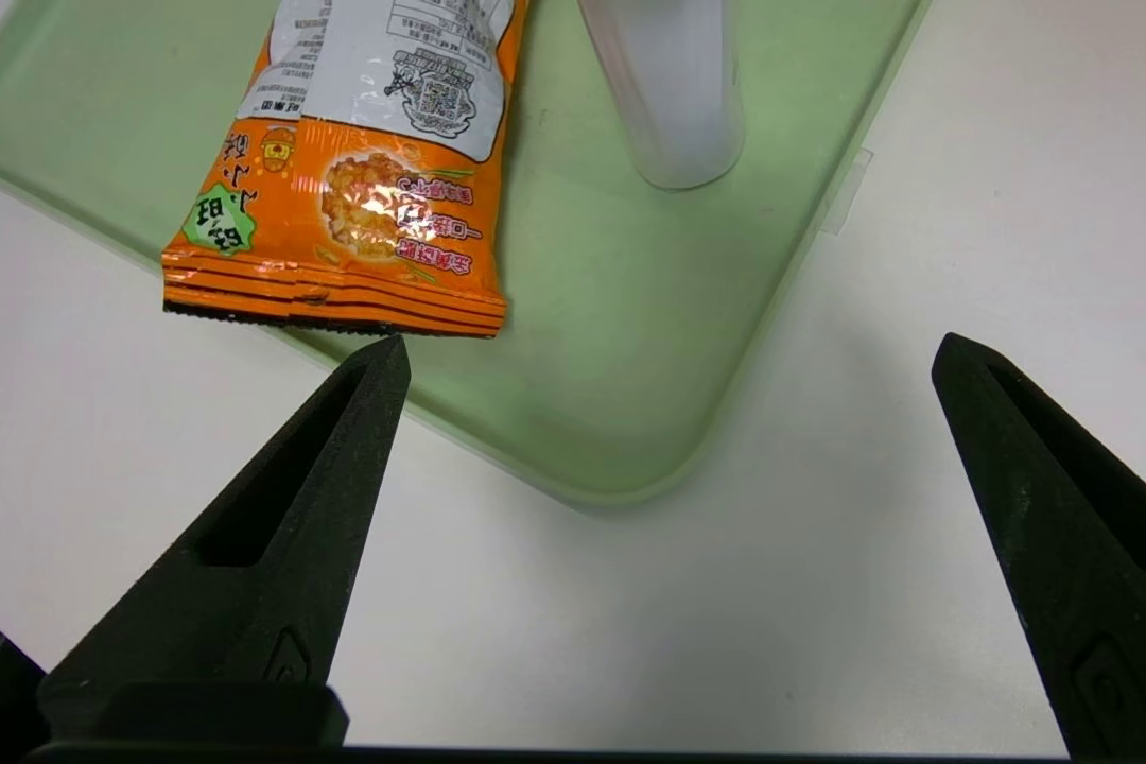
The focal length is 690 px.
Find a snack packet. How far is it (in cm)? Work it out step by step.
Pixel: (336, 235)
Edges: (221, 150), (500, 169)
Span in pixels = √((500 − 221)² + (169 − 150)²) = 280 px
Physical span ≈ 8.5 cm
Depth = focal length × physical span ÷ span in pixels = 690 × 8.5 ÷ 280 = 20.9 cm
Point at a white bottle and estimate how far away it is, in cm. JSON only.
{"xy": [662, 40], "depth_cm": 15.8}
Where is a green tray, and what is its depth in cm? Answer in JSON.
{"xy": [648, 272], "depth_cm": 22.3}
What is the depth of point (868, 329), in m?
0.205
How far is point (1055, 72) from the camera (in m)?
0.211
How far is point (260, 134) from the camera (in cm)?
20.6
